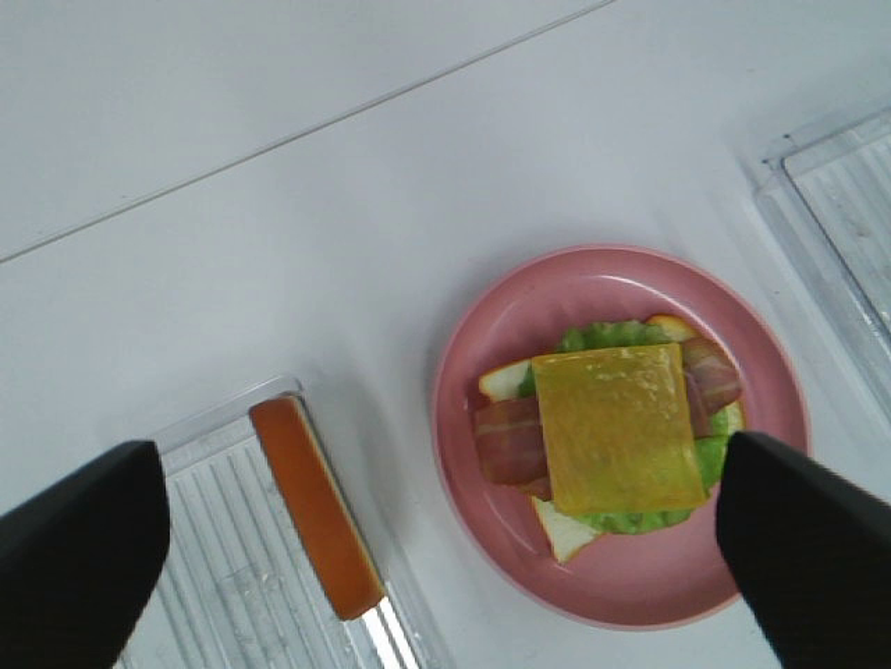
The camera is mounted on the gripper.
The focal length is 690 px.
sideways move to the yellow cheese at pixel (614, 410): 3.8 inches right
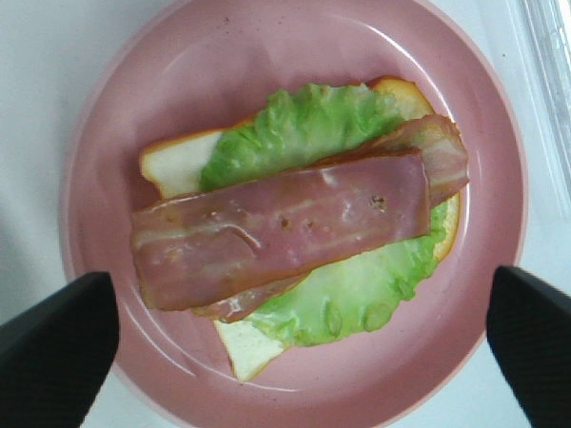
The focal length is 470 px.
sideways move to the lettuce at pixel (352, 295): 0.9 inches right
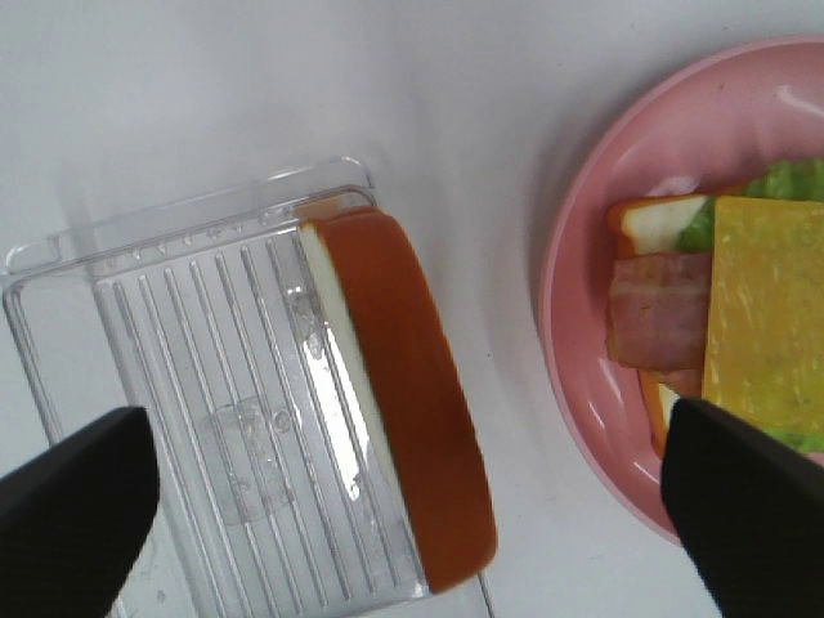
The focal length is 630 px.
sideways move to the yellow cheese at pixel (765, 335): 5.4 inches right
